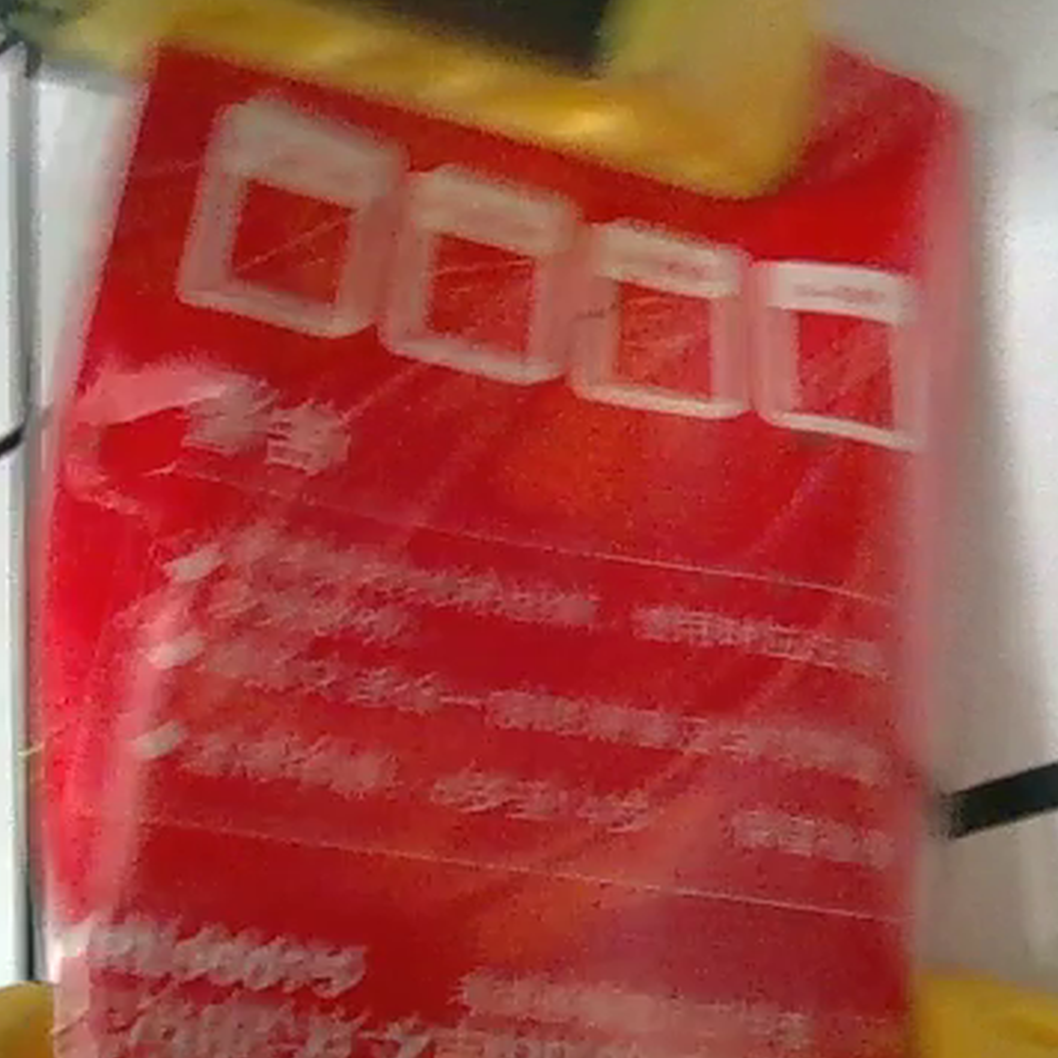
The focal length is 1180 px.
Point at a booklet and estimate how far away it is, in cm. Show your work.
Location: (518, 720)
Edges: (34, 679), (904, 691)
Size in the image = √((904 − 34)² + (691 − 679)²) = 870 px
Actual size ≈ 6.7 cm
Depth = focal length × actual size ÷ size in the image = 1180 × 6.7 ÷ 870 = 9.1 cm
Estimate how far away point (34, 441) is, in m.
0.192
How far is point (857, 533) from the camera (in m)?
0.098
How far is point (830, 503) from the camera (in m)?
0.098
